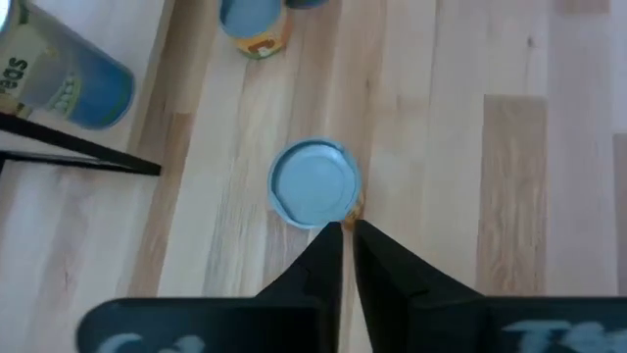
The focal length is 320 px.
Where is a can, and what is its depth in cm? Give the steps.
Location: (314, 176)
Endpoints: (267, 184), (360, 182)
Size in pixels = sqrt((360 - 267)**2 + (184 - 182)**2) = 93 px
Actual size ~ 6.5 cm
Depth = focal length * actual size / size in pixels = 320 * 6.5 / 93 = 22.4 cm
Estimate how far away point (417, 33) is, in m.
0.288
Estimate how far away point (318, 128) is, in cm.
28.8
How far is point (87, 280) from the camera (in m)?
0.303
